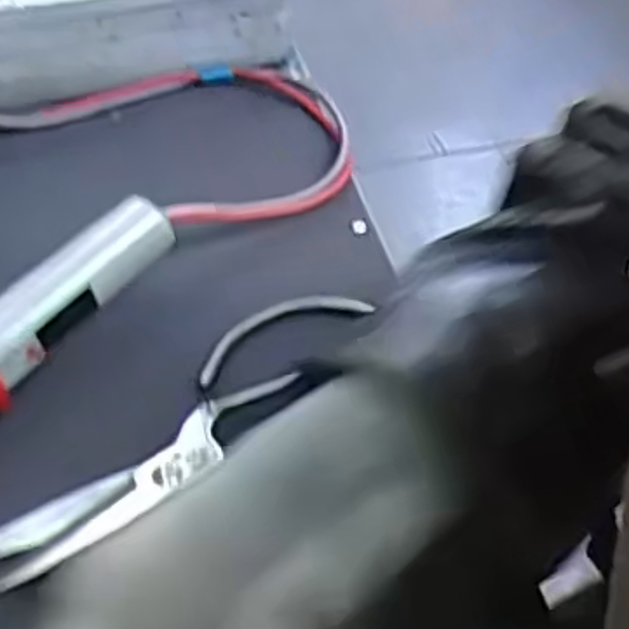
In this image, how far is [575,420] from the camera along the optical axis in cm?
31.5

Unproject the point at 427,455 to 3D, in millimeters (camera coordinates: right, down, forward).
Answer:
(31, 38, 269)

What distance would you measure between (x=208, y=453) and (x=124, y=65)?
0.282 m

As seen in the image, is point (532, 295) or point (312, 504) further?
point (532, 295)

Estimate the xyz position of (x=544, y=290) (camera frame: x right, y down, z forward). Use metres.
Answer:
(0.071, -0.007, 0.304)

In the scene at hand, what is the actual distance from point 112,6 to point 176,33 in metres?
0.043

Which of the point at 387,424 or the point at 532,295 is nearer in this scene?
the point at 387,424

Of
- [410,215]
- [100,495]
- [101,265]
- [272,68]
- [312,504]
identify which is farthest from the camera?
[410,215]

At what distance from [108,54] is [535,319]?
0.363m

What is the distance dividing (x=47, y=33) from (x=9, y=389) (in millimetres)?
229

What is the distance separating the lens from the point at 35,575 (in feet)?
1.180

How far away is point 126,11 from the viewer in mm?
550

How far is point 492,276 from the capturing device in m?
0.310

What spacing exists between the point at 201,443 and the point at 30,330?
0.086 m

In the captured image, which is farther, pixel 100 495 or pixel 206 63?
pixel 206 63

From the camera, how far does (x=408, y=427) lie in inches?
10.53

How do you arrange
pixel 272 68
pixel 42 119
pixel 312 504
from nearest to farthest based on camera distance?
1. pixel 312 504
2. pixel 42 119
3. pixel 272 68

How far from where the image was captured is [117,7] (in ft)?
1.797

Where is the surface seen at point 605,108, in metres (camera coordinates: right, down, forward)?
(0.104, -0.074, 0.350)

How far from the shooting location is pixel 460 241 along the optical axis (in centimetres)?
31.8

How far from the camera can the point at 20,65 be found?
0.550m

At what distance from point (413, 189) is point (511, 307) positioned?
1342 millimetres

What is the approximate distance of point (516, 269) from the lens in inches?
12.22
